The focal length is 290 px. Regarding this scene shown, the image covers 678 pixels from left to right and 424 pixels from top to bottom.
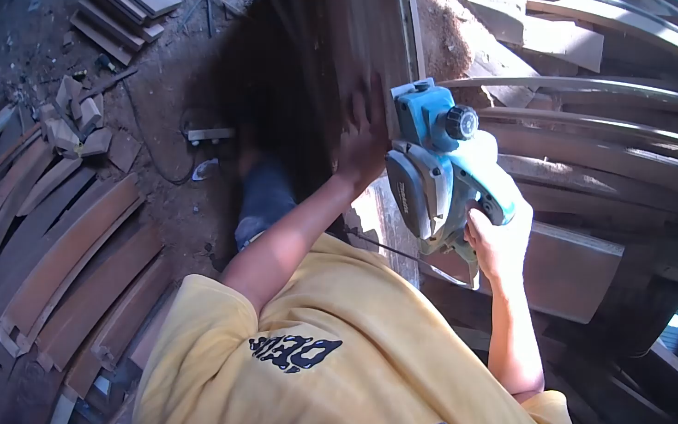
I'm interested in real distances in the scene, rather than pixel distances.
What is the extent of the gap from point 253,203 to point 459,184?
437 millimetres

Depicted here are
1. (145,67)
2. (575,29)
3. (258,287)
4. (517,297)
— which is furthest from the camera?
(145,67)

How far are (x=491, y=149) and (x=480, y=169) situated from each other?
55 millimetres

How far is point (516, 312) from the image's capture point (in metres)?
0.31

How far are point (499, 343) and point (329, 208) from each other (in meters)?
0.33

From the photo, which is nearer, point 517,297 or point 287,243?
point 517,297

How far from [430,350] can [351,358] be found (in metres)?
0.09

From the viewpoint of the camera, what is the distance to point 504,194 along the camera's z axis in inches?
11.46

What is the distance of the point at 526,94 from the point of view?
33.58 inches

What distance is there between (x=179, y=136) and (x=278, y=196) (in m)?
0.74

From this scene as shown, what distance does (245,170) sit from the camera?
0.83m

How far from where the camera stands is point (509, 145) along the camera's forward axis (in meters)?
1.03

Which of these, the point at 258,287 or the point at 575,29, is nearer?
the point at 258,287

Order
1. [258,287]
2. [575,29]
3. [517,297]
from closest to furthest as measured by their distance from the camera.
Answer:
[517,297] → [258,287] → [575,29]

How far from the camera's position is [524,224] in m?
0.29

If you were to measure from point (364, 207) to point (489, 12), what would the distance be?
0.94m

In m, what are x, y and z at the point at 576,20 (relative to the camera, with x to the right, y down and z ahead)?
(0.936, -0.763, 0.631)

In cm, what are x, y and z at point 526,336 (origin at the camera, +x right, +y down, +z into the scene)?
(26.6, 18.5, 31.8)

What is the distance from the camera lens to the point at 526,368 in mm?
307

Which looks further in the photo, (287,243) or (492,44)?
(492,44)

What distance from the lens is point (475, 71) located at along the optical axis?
3.059ft

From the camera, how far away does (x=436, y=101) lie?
327mm

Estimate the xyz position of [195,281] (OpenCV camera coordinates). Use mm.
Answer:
(-180, 87, 314)
